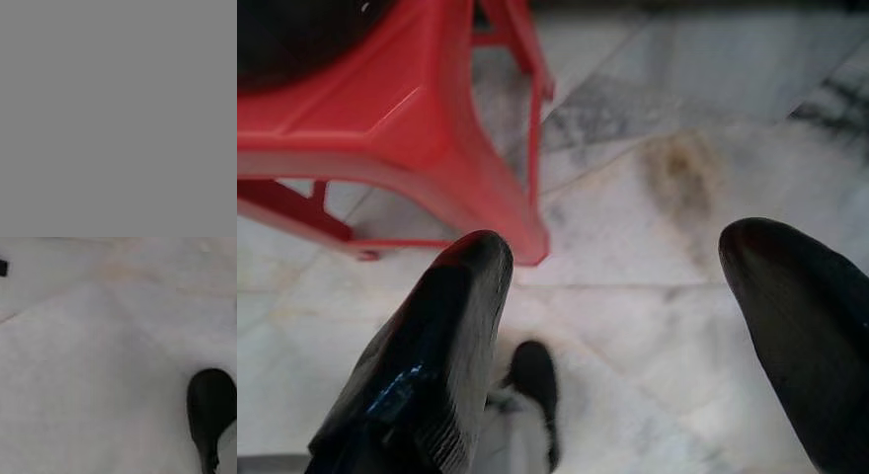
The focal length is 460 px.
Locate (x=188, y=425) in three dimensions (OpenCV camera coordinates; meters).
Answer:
(0.096, 0.097, 0.641)

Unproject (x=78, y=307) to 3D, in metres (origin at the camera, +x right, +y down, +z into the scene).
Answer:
(-0.056, -0.066, 0.633)

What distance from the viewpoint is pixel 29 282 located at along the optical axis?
0.63 metres

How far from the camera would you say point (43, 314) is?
2.072ft

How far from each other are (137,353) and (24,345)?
158 millimetres

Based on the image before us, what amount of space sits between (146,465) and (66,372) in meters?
0.17

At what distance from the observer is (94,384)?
25.08 inches

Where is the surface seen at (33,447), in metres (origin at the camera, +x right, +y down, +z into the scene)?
(-0.122, 0.132, 0.638)

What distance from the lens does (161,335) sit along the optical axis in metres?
0.64

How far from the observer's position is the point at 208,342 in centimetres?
64.1

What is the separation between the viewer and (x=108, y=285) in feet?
2.08

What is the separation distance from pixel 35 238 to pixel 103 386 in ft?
0.74

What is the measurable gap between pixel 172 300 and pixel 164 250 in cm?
6.9

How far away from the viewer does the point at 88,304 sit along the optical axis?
0.63 m

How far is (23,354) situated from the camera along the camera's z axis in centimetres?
63.4

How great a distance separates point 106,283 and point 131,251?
0.180 feet

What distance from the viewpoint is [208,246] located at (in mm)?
635
